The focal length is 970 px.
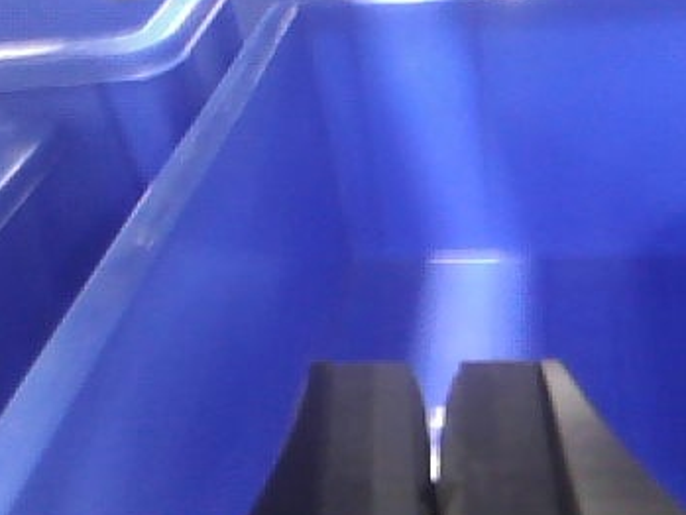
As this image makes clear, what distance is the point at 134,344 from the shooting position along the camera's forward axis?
32.1cm

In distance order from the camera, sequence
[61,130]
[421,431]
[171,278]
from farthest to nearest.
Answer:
1. [61,130]
2. [171,278]
3. [421,431]

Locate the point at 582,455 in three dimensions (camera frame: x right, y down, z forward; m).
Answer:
(0.023, 0.019, 0.095)

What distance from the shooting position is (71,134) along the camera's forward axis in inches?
17.78

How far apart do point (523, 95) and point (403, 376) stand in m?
0.418

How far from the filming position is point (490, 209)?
1.807 feet

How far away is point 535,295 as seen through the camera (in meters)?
0.538

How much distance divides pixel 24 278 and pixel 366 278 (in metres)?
0.207

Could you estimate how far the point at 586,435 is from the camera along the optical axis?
0.099 meters

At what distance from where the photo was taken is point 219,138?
1.313ft

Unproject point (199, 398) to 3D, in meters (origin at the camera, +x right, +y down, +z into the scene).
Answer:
(-0.051, 0.051, 0.368)

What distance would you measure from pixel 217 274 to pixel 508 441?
0.963 feet

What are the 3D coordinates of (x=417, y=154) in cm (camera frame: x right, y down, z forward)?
(4.2, -5.8, 53.9)

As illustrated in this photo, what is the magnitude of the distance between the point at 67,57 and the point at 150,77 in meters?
0.035

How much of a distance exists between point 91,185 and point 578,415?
391 millimetres

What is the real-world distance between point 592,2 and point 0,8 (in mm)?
516

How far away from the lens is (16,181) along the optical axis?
409 mm

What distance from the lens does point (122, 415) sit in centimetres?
31.1

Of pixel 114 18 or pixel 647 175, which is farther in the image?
pixel 114 18

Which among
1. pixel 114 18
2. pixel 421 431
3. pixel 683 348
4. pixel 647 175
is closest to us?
pixel 421 431

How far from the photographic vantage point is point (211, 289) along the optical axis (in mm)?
381

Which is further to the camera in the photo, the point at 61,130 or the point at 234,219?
the point at 61,130

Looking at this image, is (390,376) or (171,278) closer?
(390,376)
